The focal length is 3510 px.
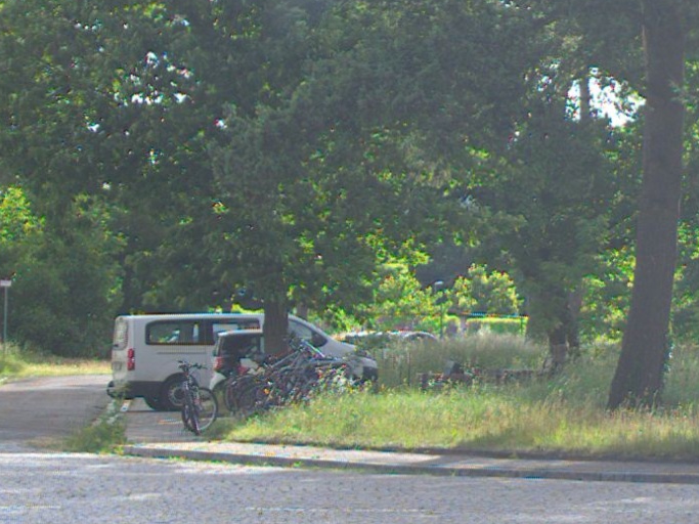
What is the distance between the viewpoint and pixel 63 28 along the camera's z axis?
5859cm

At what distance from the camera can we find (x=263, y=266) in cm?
5864

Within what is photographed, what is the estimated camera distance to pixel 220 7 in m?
56.6

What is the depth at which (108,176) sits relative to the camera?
189 feet

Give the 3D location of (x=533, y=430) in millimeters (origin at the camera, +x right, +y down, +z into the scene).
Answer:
(2169, 1975, 41270)

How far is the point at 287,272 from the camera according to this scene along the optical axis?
194 ft

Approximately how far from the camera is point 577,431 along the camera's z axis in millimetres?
40652

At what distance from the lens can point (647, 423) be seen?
1614 inches

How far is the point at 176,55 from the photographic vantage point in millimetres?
56123

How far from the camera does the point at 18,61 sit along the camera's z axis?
58.1 metres
